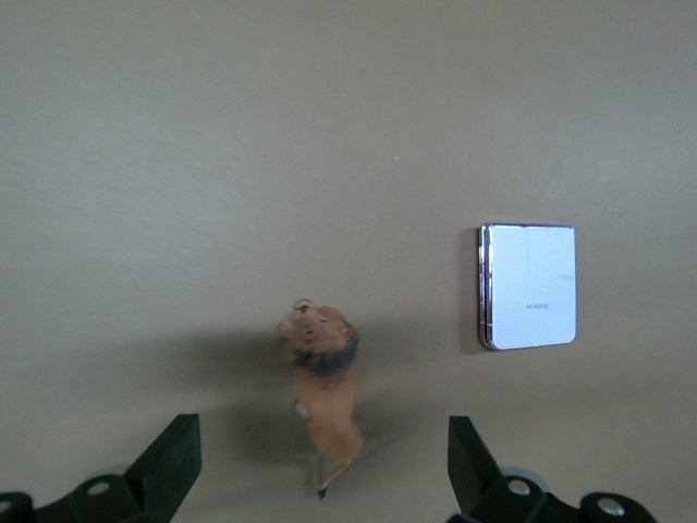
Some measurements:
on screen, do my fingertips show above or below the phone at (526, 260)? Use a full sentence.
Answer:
In the photo, the fingertips are below the phone at (526, 260).
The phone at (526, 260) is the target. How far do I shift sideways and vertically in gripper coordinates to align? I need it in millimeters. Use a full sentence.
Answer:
Aligning the claw with the phone at (526, 260) in the end effector's frame takes 134mm to the right and 54mm up.
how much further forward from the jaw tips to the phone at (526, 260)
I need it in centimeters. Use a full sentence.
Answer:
The axial distance from the jaws to the phone at (526, 260) is 13.9cm.
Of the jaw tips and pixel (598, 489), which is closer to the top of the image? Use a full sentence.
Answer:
The jaw tips are closer to the top edge than pixel (598, 489).
